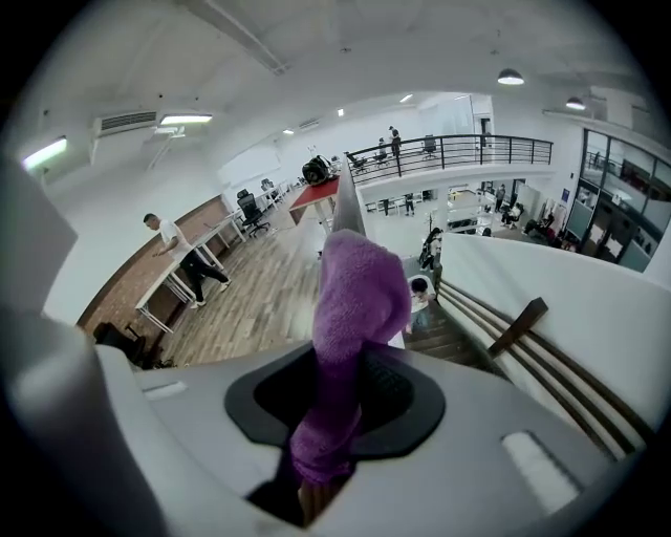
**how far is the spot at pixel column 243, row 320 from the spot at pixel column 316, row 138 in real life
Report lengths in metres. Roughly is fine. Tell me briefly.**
About 8.1 m, straight-line.

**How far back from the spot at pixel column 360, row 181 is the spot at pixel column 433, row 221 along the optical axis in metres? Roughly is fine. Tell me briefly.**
0.7 m more distance.

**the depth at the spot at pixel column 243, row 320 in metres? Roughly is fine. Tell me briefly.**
1.7 m, roughly.

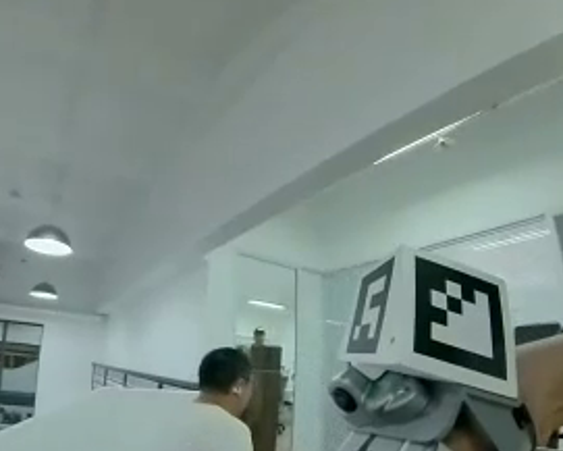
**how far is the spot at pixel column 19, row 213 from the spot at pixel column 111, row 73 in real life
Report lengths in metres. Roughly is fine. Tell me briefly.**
About 3.1 m, straight-line.

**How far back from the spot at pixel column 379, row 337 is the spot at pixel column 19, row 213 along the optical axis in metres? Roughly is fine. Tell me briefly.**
3.9 m more distance.

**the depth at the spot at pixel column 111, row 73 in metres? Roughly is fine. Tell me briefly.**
2.7 m, roughly.

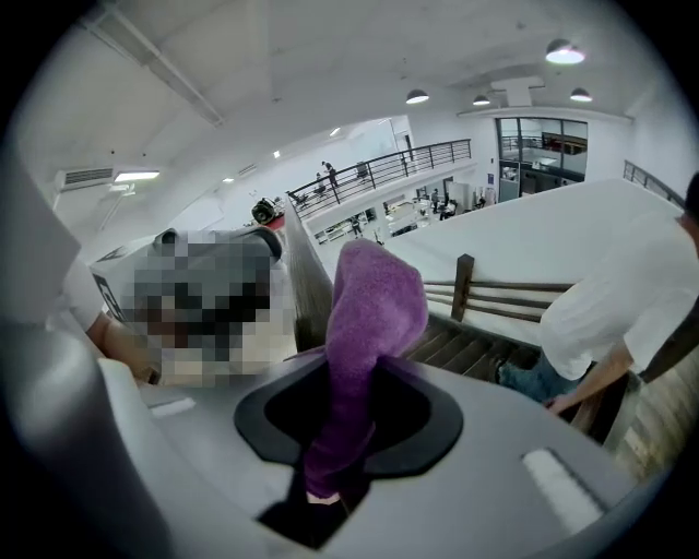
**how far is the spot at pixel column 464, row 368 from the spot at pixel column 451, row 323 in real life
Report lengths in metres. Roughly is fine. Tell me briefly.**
About 1.0 m, straight-line.

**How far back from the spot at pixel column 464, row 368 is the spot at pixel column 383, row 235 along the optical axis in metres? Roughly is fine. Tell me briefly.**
4.1 m more distance.

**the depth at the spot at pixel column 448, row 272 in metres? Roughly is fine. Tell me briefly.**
2.1 m, roughly.

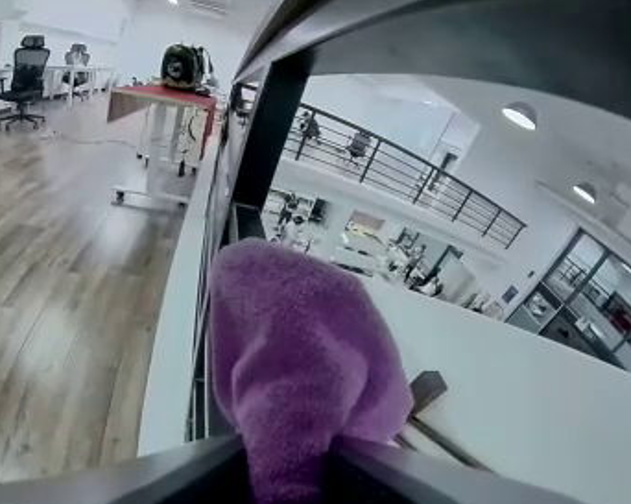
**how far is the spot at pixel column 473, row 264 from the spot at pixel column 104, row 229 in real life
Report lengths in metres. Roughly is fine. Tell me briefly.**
About 8.7 m, straight-line.

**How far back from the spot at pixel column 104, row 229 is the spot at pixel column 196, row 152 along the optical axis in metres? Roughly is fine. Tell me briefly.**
0.4 m more distance.

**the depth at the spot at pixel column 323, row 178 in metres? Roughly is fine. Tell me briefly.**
4.6 m, roughly.

